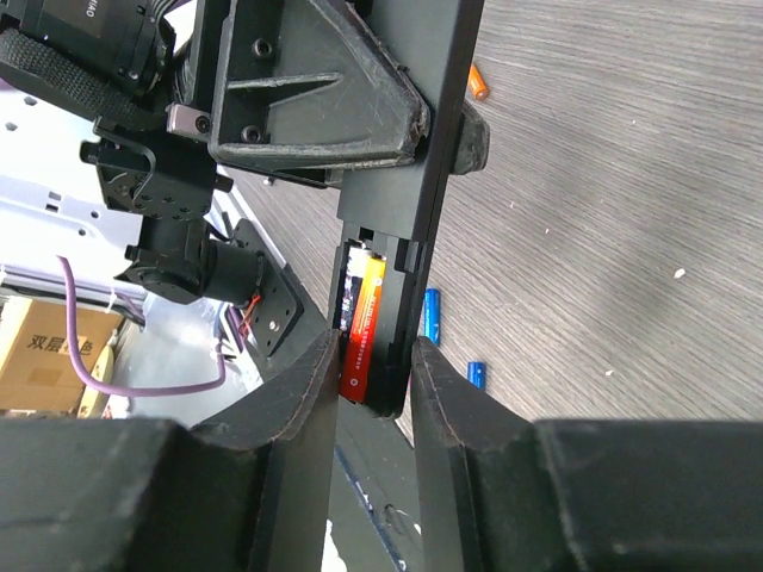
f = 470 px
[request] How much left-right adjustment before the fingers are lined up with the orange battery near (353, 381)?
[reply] Left by 0.6 cm.
